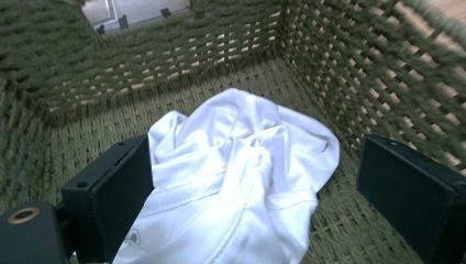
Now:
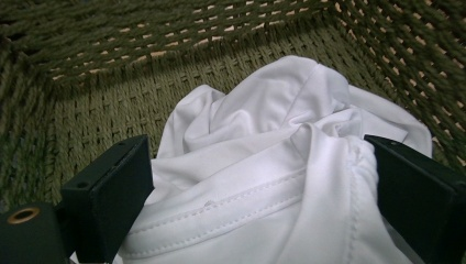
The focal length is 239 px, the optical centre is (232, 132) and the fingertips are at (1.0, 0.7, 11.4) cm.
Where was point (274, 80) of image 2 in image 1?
[219, 107]
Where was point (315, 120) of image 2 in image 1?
[249, 135]
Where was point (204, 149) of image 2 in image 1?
[169, 160]
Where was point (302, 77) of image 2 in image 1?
[239, 104]
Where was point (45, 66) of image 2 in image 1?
[43, 100]
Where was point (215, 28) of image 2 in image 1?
[183, 63]
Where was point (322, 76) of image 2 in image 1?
[252, 103]
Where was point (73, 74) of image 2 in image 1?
[66, 105]
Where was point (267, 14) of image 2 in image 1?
[225, 51]
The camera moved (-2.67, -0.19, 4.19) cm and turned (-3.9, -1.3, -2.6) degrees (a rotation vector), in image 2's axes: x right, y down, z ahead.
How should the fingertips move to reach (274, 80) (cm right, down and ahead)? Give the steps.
Match in image 1: (219, 107)
Lens distortion: small
Without the rotation = (219, 107) rotated by (3.9, 1.3, 2.6) degrees = (226, 90)
Shift in x = 226 − 274 = -48 px
Pixels from centre = 226 − 232 = -6 px
Depth = (focal length × move right − pixels from centre × move ahead) ÷ shift = (239 × (-2.67) − (-6) × 4.19) ÷ (-48) = (-638.13 − (-25.14)) ÷ (-48) = -612.99 ÷ (-48) = 12.8 cm
Right of the camera = (x − centre x) × depth ÷ focal length = (274 − 232) × 12.8 ÷ 239 = 2.2 cm
Down from the camera = (y − centre y) × depth ÷ focal length = (80 − 132) × 12.8 ÷ 239 = -2.8 cm
Offset = (right, down, depth) − fingertips = (2.2, -2.8, 12.8) − (1.0, 0.7, 11.4) = (1.2, -3.5, 1.4) cm
Between the fingers? no
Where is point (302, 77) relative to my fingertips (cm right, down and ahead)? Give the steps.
Match in image 1: (239, 104)
Lens distortion: small
Without the rotation = (239, 104) rotated by (3.9, 1.3, 2.6) degrees = (246, 88)
Shift in x = 246 − 302 = -56 px
Pixels from centre = 246 − 232 = 14 px
Depth = (focal length × move right − pixels from centre × move ahead) ÷ shift = (239 × (-2.67) − 14 × 4.19) ÷ (-56) = (-638.13 − 58.66) ÷ (-56) = -696.79 ÷ (-56) = 12.4 cm
Right of the camera = (x − centre x) × depth ÷ focal length = (302 − 232) × 12.4 ÷ 239 = 3.6 cm
Down from the camera = (y − centre y) × depth ÷ focal length = (77 − 132) × 12.4 ÷ 239 = -2.9 cm
Offset = (right, down, depth) − fingertips = (3.6, -2.9, 12.4) − (1.0, 0.7, 11.4) = (2.6, -3.6, 1.0) cm
Between the fingers? no
